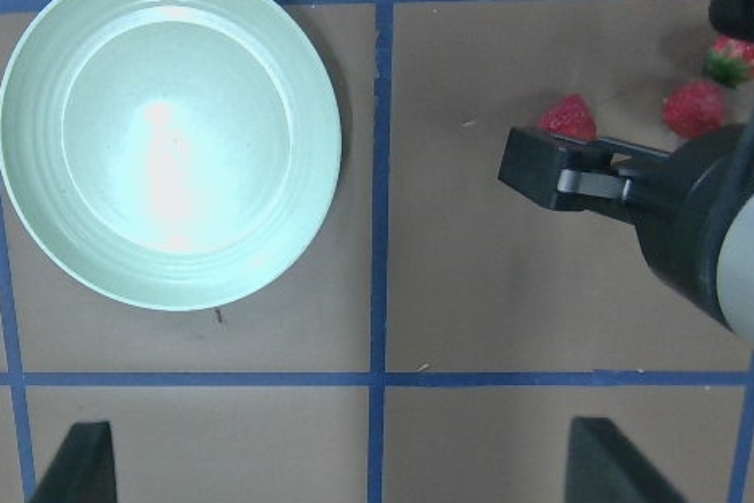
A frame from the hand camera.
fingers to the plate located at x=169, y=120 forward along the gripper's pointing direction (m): 0.297
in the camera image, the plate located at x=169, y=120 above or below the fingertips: above
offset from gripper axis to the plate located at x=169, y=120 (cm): 8.6 left and 5.5 up
